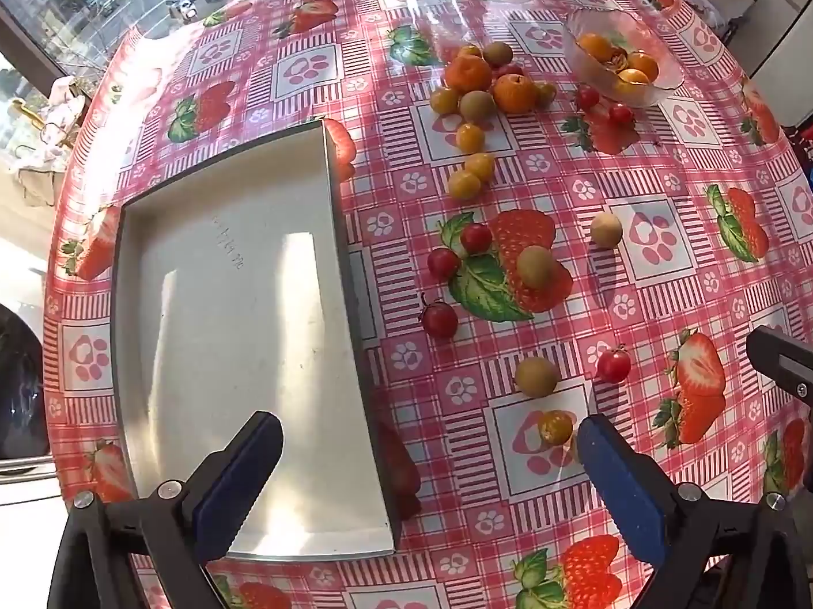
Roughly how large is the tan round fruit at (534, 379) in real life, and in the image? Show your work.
Real size ≈ 2.4 cm
Edges: (526, 394), (546, 359)
Size in the image = √((546 - 526)² + (394 - 359)²) = 40 px
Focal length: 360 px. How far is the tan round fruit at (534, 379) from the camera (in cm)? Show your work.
Depth = focal length × real size / size in the image = 360 × 2.4 / 40 = 21.6 cm
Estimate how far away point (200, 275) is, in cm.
24.0
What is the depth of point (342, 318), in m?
0.231
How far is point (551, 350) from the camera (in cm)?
22.7
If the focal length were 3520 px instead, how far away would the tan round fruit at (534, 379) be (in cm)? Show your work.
Depth = focal length × real size / size in the image = 3520 × 2.4 / 40 = 211.2 cm
